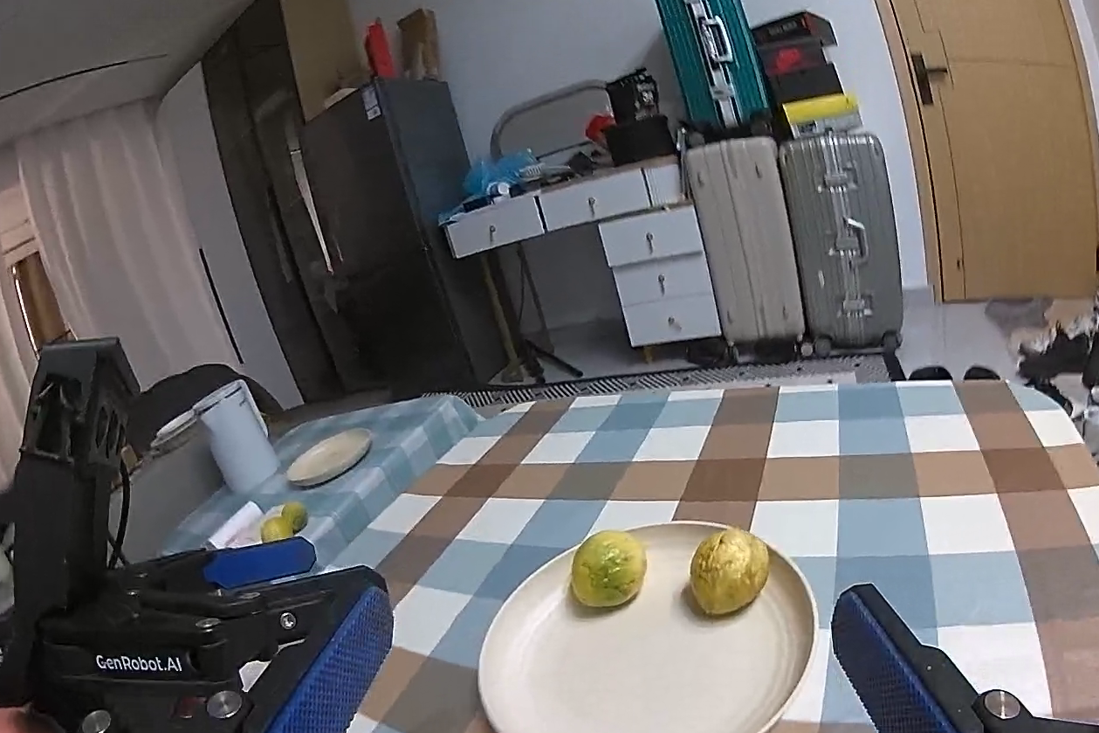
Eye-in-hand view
A straight line from the wrinkled yellow fruit seen at 728,570 to the cream plate seen at 641,721 would be 3.9in long.
The true width of the yellow-green fruit seen at 607,570 is 1.9in.
